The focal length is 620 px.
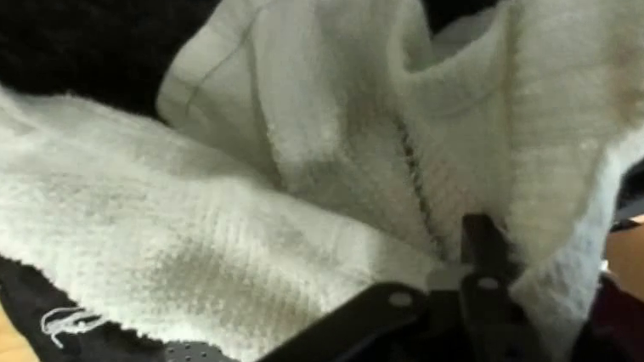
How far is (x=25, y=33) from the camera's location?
0.703ft

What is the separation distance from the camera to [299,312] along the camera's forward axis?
0.154 metres

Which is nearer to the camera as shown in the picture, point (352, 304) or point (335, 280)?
point (352, 304)

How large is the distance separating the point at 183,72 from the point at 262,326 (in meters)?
0.095

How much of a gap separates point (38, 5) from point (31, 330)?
5.50 inches

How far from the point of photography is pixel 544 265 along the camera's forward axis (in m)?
0.121

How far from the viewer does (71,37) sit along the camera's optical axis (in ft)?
0.713

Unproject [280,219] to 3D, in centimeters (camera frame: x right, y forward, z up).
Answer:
(-1.0, 16.4, -1.0)

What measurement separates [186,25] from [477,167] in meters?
0.115

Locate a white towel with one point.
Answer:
(356, 108)

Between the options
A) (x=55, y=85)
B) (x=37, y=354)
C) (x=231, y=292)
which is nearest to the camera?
(x=231, y=292)

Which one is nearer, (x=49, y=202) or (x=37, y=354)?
(x=49, y=202)

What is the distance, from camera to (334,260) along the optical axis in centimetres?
16.0

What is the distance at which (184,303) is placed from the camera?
0.155m

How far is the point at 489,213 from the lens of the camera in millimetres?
165

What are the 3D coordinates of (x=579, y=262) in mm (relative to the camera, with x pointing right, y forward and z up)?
(50, 117, -16)

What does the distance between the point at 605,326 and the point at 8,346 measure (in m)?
0.266

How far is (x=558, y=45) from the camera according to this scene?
14.6 cm
